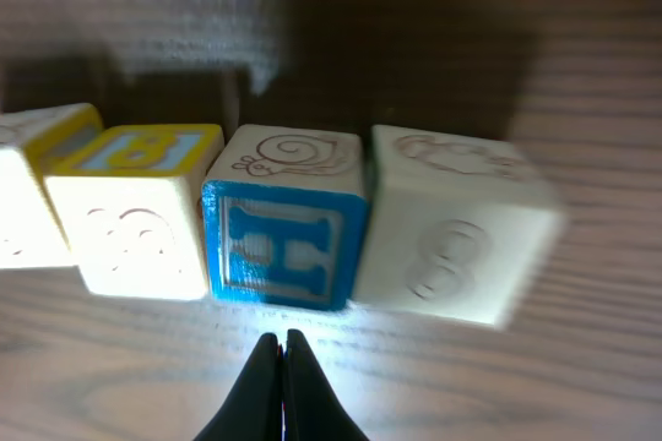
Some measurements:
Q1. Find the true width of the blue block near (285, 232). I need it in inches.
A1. Around 1.2 inches, I'd say.

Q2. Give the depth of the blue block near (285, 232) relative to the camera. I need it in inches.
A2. Roughly 3.0 inches.

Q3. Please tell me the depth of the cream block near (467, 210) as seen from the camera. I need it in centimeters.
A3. The camera is 6.7 centimeters from the cream block near (467, 210).

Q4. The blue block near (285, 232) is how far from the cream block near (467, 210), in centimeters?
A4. My estimate is 3.2 centimeters.

